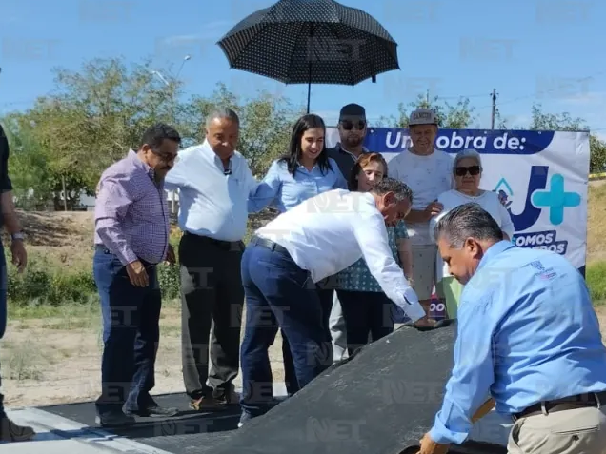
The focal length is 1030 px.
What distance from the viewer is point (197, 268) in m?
6.23

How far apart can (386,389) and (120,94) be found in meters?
36.1

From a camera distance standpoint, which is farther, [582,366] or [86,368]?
[86,368]

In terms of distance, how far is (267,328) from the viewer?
564 centimetres

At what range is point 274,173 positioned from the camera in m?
6.58

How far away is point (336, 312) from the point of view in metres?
7.22

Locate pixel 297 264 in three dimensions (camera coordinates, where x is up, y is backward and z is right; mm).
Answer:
(-196, -5387, -28)

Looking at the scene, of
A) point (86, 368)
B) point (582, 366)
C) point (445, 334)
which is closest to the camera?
point (582, 366)

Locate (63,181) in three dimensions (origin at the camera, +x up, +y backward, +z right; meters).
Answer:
(2.43, -54.98, -12.79)

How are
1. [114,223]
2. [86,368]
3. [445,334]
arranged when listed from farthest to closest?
[86,368]
[114,223]
[445,334]

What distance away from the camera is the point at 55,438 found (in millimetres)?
5415

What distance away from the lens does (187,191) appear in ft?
20.6

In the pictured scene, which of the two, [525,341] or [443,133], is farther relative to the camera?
[443,133]

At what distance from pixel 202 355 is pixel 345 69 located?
2.73m

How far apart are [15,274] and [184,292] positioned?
18.5 meters

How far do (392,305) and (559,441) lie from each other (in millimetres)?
3265

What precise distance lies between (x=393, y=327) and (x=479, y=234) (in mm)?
2998

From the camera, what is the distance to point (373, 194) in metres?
5.19

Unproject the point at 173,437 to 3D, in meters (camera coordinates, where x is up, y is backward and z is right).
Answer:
(-1.14, -5.50, -0.70)

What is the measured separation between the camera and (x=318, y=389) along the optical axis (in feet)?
16.2

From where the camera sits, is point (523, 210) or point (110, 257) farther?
point (523, 210)

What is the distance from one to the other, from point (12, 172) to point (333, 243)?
5671cm

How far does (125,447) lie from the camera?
5.16 metres
